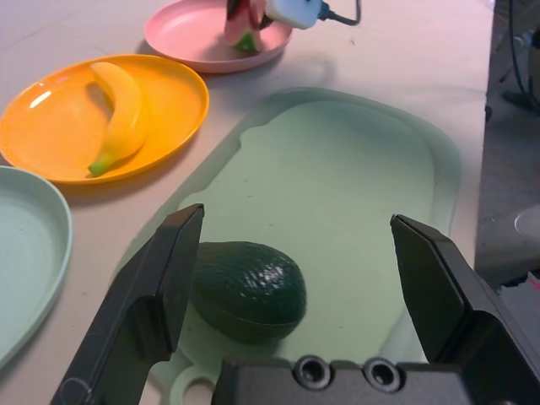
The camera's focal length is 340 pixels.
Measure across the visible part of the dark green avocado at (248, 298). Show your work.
Physical size ≈ 5.8 cm
Opposite edges: (242, 341), (257, 244)
Size in the image = √((257 − 242)² + (341 − 244)²) = 98 px
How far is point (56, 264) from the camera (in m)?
0.252
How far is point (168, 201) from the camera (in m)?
0.295
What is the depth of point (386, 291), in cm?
24.0
